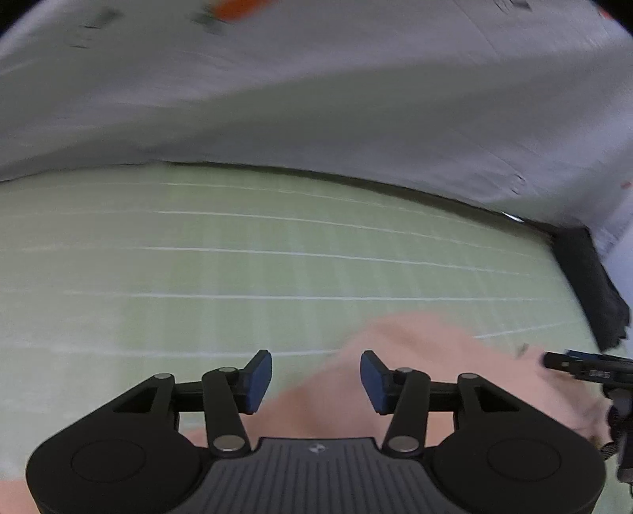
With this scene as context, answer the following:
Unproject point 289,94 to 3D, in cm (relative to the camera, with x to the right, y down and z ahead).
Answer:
(-2.5, -18.1, 23.4)

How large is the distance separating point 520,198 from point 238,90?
0.412 meters

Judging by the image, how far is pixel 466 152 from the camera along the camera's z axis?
31.9 cm

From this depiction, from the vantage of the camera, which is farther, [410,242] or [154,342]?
[410,242]

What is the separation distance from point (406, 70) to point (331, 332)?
25.9 centimetres

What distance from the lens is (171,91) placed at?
0.203m

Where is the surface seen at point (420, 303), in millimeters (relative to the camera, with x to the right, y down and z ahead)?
(103, 17, 276)

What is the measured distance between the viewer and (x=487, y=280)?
0.342 m

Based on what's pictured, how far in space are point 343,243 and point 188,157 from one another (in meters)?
0.195

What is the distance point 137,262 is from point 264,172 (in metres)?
0.187

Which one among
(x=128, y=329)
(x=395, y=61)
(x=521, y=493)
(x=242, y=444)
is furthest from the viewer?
(x=395, y=61)

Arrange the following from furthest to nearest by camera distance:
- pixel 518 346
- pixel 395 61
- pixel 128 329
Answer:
1. pixel 518 346
2. pixel 395 61
3. pixel 128 329

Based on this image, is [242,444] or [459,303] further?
[459,303]

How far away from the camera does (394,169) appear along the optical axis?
33.8 cm

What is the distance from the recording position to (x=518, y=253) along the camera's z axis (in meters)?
0.432

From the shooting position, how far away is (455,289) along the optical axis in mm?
309

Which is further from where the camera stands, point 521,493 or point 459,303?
point 459,303

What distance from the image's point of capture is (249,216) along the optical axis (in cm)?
28.1

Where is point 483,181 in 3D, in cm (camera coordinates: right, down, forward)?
(24.0, -15.0, 35.1)

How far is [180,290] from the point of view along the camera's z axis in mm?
212

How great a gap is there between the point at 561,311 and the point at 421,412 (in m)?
0.509

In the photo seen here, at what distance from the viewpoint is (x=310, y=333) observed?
22.4 cm

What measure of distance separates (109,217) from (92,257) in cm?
5.1
